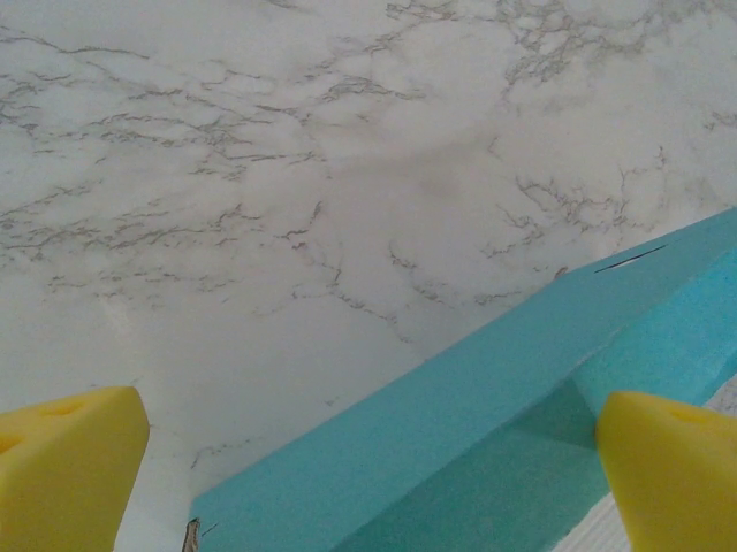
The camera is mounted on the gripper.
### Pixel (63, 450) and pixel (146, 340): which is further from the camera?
pixel (146, 340)

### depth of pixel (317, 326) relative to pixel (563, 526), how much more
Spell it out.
five inches

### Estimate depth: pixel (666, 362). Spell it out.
four inches

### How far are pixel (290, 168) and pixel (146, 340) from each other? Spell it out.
four inches

